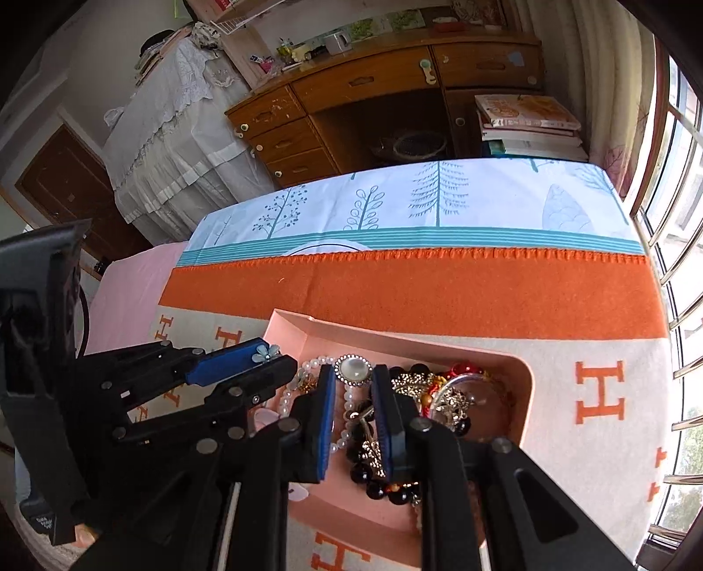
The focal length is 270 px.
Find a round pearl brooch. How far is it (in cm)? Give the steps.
Pixel: (353, 370)
Edges: (343, 382), (361, 356)
Apparent size = sqrt((361 - 343)^2 + (382 - 356)^2) = 32 px
Real size ≈ 1.6 cm
Distance from the camera = focal length * real size / apparent size = 270 * 1.6 / 32 = 13.5 cm
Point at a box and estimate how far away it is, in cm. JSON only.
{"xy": [523, 374], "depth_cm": 11.9}
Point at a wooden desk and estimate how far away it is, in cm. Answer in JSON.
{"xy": [374, 88], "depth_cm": 66.6}
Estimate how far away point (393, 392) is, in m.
0.097
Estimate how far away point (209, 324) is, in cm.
29.7
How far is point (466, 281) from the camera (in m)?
0.197
